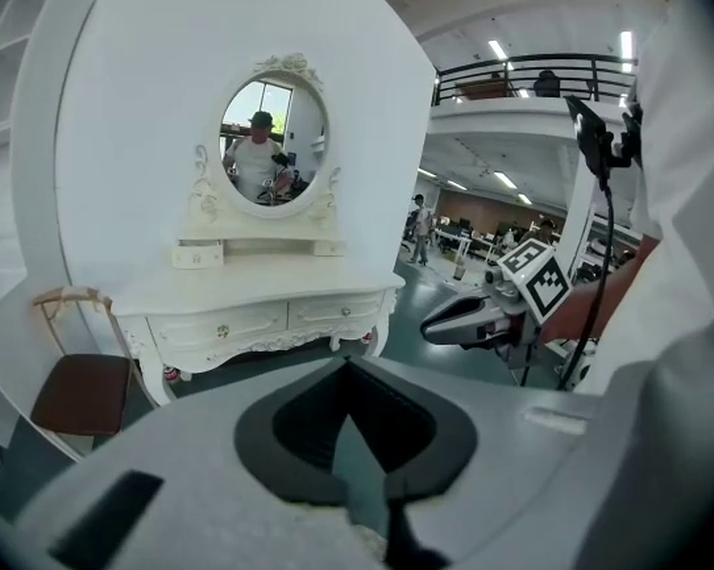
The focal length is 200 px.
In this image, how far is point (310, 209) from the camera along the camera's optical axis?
0.959 metres

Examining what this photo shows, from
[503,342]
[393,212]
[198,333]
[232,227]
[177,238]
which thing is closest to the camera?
[503,342]

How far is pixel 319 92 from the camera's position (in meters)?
0.686

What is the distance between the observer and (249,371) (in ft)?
3.689

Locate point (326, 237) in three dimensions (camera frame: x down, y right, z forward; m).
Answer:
(-0.244, -0.158, 0.990)

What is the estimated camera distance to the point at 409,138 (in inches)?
46.07

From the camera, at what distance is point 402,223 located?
4.928 feet

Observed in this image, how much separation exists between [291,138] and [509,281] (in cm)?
100.6

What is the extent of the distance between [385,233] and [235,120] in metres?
1.146

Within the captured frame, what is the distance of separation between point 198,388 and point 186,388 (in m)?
0.071

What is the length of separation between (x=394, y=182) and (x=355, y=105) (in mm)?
567

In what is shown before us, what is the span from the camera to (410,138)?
46.31 inches

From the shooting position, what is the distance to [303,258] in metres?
0.914

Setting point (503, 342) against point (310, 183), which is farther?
point (310, 183)

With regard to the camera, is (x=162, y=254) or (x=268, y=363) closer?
(x=162, y=254)

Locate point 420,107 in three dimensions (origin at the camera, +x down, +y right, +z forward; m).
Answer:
(-1.279, 0.499, 1.104)

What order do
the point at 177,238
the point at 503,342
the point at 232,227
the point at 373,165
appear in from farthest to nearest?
1. the point at 373,165
2. the point at 232,227
3. the point at 177,238
4. the point at 503,342

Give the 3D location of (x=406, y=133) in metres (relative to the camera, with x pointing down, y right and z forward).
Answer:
(-1.029, 0.361, 1.132)

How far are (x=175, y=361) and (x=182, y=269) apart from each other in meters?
0.321

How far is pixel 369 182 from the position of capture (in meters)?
1.123

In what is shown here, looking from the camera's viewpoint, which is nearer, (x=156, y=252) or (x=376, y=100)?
(x=156, y=252)

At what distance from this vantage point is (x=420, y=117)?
1150mm

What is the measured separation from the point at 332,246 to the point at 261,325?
0.563 m
